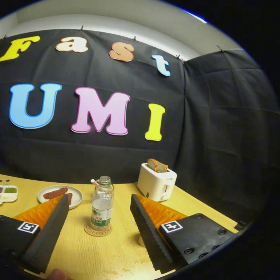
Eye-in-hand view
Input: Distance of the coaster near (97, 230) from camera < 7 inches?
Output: nope
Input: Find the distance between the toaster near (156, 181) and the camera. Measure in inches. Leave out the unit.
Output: 20.2
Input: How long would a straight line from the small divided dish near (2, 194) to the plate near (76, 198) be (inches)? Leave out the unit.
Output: 13.5
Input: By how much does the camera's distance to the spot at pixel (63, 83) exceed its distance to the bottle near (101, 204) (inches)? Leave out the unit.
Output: 10.6
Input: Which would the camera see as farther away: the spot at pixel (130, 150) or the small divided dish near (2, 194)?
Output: spot at pixel (130, 150)
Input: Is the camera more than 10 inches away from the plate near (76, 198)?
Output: yep
